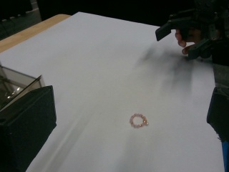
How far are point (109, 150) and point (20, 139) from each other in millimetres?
174

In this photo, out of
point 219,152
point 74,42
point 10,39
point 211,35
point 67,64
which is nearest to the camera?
point 219,152

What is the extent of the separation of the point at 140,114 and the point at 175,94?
3.66 inches

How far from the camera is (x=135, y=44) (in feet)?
1.451

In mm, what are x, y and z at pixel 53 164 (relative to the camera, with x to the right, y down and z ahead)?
(-79, 101, 201)

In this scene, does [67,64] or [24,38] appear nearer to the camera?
[67,64]

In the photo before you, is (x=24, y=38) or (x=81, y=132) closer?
(x=81, y=132)

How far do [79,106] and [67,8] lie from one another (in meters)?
1.134

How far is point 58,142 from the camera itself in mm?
223

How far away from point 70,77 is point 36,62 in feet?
0.343

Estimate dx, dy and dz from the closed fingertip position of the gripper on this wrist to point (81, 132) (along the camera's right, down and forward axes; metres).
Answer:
(-0.060, 0.064, 0.123)

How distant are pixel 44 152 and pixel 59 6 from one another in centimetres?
126.7

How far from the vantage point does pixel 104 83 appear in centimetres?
31.9

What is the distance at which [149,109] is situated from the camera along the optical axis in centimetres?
27.4

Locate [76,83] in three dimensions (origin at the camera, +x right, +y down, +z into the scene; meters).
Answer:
(-0.077, -0.005, 0.316)

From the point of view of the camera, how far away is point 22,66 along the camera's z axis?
13.79 inches

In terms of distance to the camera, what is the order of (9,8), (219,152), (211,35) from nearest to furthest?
(219,152)
(211,35)
(9,8)

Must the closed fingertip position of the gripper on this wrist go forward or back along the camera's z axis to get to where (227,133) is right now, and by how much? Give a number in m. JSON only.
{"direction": "back", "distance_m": 0.039}

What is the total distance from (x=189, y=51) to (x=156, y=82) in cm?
9.1

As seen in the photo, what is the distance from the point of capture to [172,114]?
26.9 centimetres

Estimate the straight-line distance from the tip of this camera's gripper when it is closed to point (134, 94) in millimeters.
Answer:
187

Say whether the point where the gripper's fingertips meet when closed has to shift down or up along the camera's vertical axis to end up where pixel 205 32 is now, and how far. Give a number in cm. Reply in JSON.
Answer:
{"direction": "up", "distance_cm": 11.0}

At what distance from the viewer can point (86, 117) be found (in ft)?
0.845

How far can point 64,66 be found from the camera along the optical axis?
14.10 inches

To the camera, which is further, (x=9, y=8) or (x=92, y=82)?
(x=9, y=8)

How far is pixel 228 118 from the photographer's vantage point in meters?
0.073

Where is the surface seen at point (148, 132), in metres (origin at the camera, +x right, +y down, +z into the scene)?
(0.053, 0.073, 0.241)
